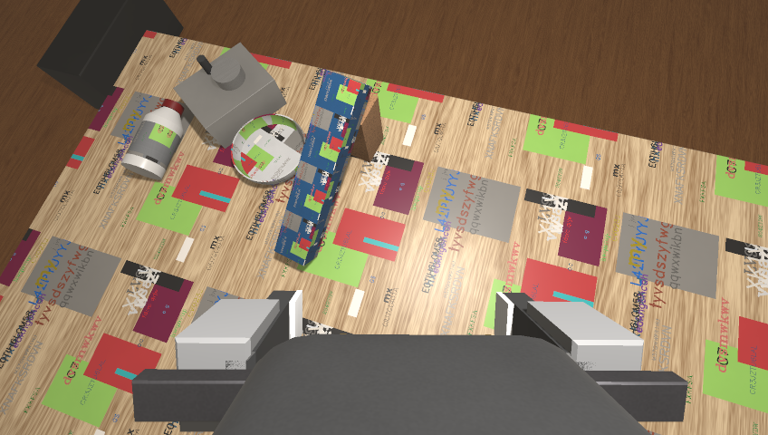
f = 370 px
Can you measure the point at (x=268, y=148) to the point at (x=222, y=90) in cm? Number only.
10.4
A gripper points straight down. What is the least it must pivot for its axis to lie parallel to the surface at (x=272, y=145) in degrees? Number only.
90
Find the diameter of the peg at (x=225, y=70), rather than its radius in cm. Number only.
4.4
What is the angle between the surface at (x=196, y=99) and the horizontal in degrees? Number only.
0
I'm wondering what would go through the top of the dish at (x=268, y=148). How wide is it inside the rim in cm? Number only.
11.0
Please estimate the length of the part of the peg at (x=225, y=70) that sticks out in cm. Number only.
1.8
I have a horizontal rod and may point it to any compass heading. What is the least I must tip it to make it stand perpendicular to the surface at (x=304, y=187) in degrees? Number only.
56
